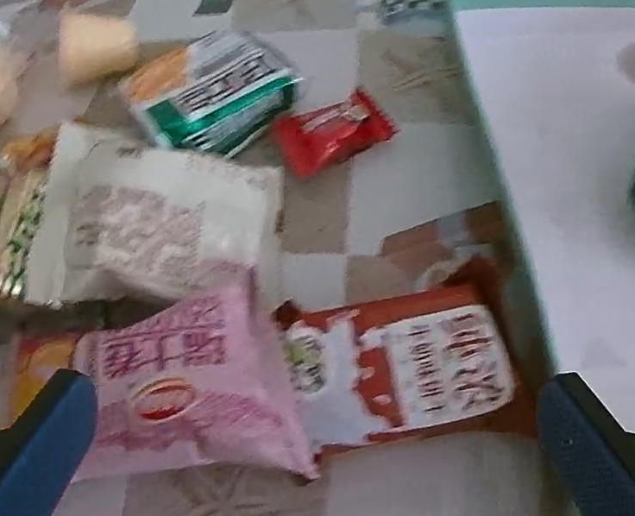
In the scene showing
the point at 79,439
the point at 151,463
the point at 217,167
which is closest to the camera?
the point at 79,439

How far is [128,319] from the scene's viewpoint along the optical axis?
0.187m

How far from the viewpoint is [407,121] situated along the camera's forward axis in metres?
0.216

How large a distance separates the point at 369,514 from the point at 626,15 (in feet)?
0.836

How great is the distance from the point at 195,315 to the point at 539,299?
0.097 metres

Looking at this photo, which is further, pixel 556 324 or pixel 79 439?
pixel 556 324

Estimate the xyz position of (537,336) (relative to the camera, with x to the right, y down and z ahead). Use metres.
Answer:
(0.064, 0.024, 0.144)

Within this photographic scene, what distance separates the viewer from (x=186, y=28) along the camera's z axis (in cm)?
26.0

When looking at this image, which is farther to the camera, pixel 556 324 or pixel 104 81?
pixel 104 81

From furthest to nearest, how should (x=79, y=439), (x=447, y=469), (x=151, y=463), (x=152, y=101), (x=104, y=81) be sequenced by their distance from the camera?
(x=104, y=81) > (x=152, y=101) > (x=447, y=469) > (x=151, y=463) > (x=79, y=439)

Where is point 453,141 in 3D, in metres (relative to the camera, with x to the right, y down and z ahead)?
(0.056, -0.047, 0.209)

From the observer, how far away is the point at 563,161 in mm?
195

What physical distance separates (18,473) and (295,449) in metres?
0.077

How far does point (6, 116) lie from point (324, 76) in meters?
0.168

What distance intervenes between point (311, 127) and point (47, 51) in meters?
0.188

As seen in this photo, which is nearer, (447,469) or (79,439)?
(79,439)

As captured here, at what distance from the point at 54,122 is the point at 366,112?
15.9 cm

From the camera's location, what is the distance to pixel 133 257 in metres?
0.160

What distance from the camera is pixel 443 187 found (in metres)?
0.200

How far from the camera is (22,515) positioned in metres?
0.072

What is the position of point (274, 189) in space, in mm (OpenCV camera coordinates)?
(-16, -25, 193)

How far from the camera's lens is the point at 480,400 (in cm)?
14.0

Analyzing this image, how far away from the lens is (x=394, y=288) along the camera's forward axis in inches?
7.22
